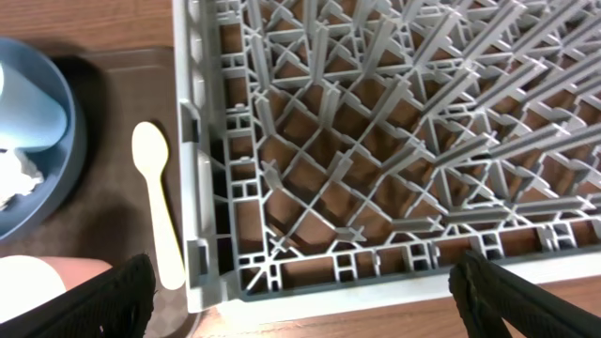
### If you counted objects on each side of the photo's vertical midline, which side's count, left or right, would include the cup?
left

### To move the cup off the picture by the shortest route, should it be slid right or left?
left

